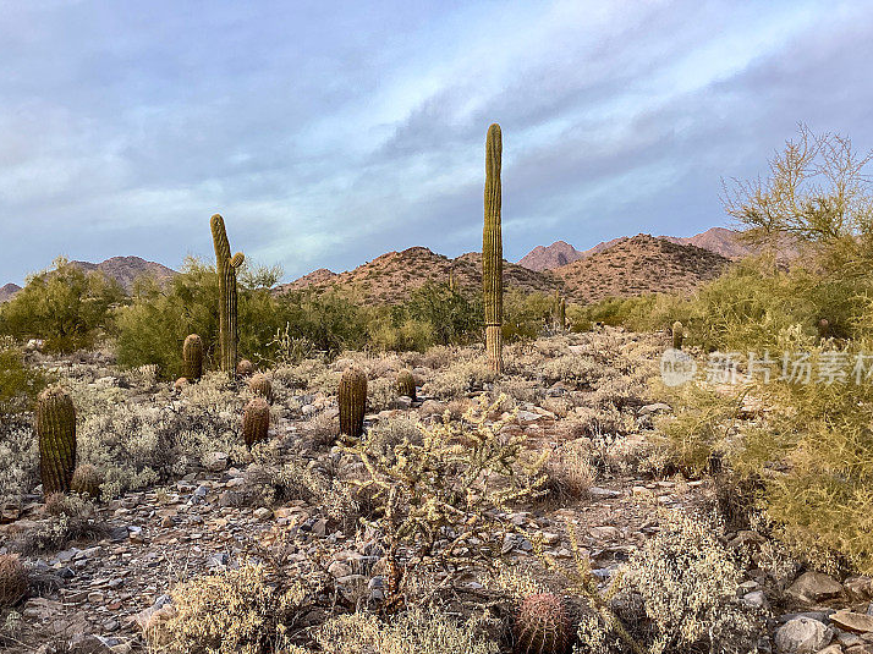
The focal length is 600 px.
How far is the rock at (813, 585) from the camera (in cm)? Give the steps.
Edges: (791, 584), (841, 593)
True span ≈ 30.0 cm
Apparent span = √((841 - 791)² + (593 - 584)²) = 51 px
Depth = focal length · true span / apparent span = 600 · 30.0 / 51 = 352.9 cm
